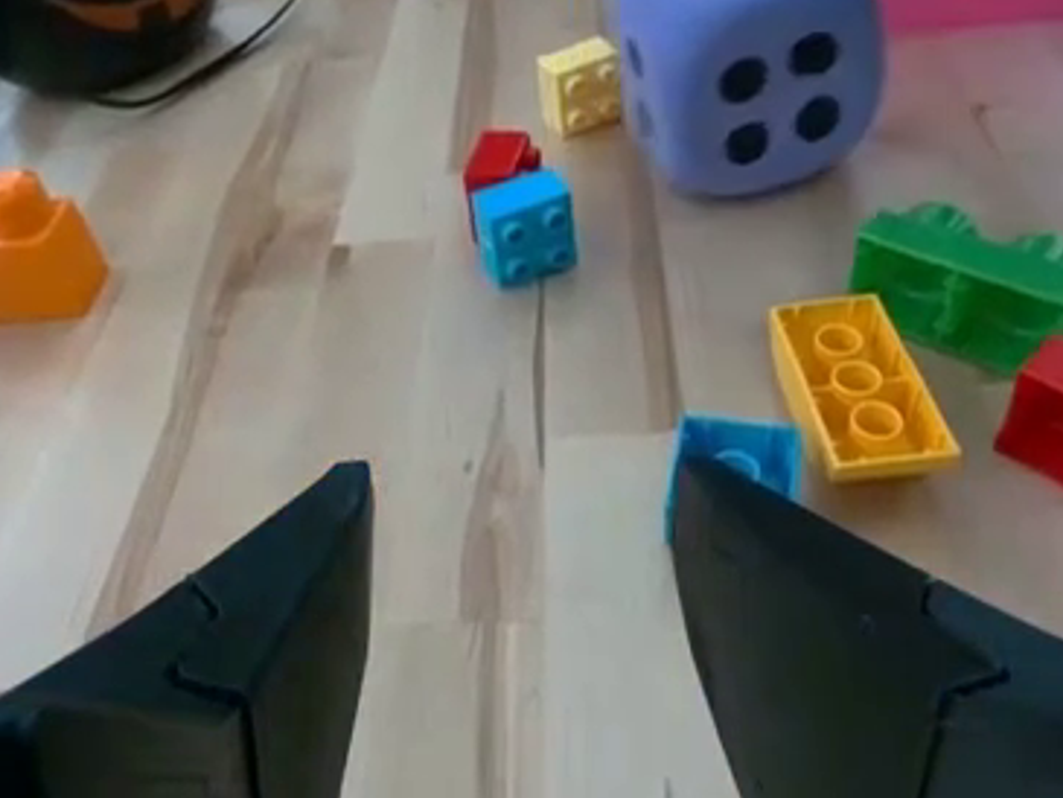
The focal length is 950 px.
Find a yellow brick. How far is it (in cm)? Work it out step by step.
Location: (851, 382)
Edges: (798, 421), (911, 362)
Size in pixels = √((911 - 798)² + (421 - 362)²) = 127 px
Physical size ≈ 3.7 cm
Depth = focal length · physical size / size in pixels = 950 · 3.7 / 127 = 27.7 cm
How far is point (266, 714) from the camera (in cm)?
6.3
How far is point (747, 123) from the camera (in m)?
0.33
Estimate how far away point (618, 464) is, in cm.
27.9
